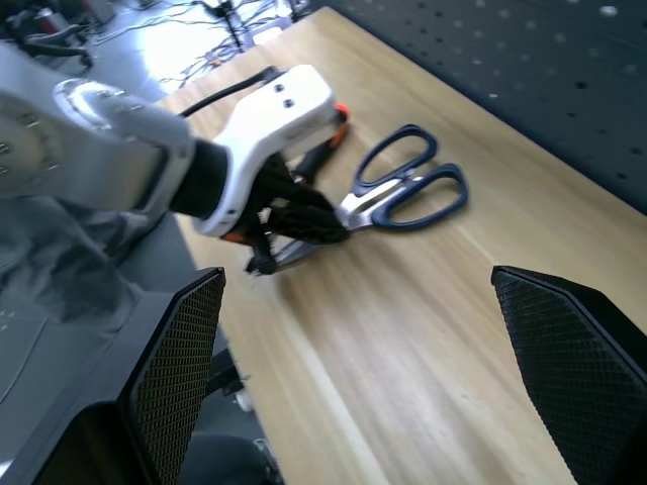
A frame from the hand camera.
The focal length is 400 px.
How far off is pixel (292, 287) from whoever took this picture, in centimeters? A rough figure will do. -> 31 centimeters
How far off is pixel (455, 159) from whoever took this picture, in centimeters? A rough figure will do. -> 33 centimeters
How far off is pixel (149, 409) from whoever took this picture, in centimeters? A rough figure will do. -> 6 centimeters
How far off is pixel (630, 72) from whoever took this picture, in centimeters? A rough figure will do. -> 22 centimeters
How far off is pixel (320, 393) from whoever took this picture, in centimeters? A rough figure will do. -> 26 centimeters
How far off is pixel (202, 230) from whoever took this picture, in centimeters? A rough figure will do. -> 25 centimeters
